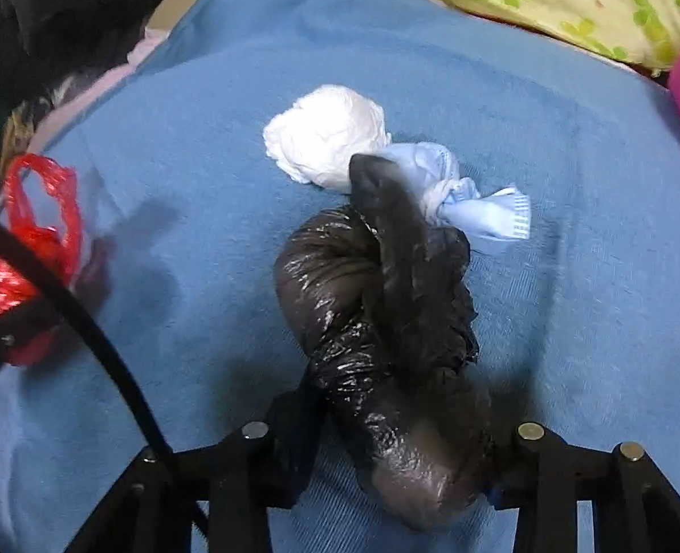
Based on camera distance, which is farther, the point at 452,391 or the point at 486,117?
the point at 486,117

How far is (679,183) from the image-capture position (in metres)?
0.170

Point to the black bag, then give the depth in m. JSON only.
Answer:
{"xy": [382, 302], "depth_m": 0.099}

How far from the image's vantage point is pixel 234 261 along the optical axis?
0.564ft

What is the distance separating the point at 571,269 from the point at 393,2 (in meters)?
0.395

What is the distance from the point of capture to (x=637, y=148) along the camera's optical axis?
0.628 ft

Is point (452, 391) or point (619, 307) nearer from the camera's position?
point (452, 391)

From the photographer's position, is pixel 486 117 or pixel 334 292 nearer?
pixel 334 292

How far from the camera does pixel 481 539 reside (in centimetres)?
9.1

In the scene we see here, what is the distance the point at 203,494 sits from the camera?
2.80 inches

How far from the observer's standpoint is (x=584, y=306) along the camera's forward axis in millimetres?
129

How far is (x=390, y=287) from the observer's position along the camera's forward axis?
3.88 inches

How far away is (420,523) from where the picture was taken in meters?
0.073

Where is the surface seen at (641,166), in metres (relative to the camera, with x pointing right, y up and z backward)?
(0.221, 0.083, -0.179)

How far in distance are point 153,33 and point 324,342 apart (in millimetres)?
633

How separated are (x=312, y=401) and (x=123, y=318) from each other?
12.8cm

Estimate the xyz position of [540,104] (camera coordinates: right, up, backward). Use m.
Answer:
(0.154, 0.138, -0.219)

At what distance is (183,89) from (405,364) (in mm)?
339
